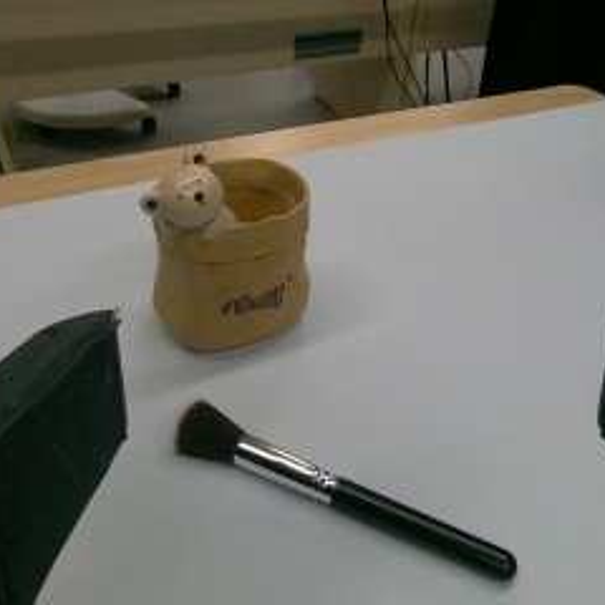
Input: How wide is the tan bear-faced cup, for grasping purposes?
Options: 70 mm | 44 mm | 28 mm
Output: 70 mm
Input: Compute the real length of the tan bear-faced cup.
Options: 99 mm | 56 mm
Output: 99 mm
Input: Which lies at a shorter distance from the camera: the tan bear-faced cup or the brush handle @ (x=369, y=507)?
Options: the brush handle | the tan bear-faced cup
Output: the brush handle
